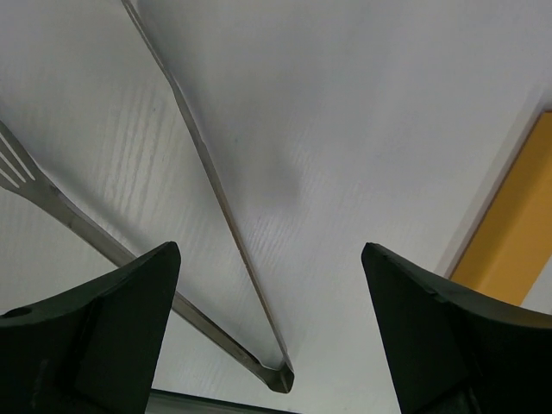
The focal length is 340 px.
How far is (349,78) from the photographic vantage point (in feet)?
0.702

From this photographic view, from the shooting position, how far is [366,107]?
0.724 feet

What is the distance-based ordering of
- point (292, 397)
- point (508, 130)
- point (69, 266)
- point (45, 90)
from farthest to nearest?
point (292, 397)
point (508, 130)
point (69, 266)
point (45, 90)

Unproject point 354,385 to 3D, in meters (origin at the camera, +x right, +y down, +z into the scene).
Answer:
(0.066, 0.148, 0.282)

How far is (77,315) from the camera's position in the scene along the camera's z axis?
0.075 m

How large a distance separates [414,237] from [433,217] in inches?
0.80

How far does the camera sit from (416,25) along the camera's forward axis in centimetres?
21.2

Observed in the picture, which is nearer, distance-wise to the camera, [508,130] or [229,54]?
[229,54]

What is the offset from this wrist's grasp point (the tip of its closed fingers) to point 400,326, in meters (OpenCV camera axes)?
(0.043, 0.020, -0.037)

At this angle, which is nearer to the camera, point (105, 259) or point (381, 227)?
point (105, 259)

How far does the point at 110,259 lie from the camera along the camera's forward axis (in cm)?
20.4

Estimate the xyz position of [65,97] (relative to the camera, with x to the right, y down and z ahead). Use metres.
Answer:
(-0.122, -0.065, 0.191)

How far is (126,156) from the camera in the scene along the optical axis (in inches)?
8.08

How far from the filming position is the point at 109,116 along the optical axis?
0.197 meters

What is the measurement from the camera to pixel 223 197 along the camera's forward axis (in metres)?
0.221

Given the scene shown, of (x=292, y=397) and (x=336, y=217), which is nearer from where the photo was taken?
(x=336, y=217)

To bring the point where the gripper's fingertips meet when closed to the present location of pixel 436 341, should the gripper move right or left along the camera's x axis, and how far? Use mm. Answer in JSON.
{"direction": "right", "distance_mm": 44}

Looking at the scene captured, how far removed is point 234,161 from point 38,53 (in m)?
0.122

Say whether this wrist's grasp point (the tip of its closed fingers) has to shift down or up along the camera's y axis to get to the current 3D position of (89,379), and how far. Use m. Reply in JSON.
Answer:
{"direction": "down", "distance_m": 0.021}

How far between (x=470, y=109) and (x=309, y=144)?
118mm

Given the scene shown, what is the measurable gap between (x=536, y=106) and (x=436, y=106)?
7.9cm

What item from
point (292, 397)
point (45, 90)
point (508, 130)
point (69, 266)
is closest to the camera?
point (45, 90)

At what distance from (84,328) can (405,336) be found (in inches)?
3.64

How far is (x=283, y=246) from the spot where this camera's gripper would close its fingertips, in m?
0.089

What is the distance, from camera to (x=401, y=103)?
8.82 inches

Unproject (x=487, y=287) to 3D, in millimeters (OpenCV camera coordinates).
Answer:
(155, 57, 245)

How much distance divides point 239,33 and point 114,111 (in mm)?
87
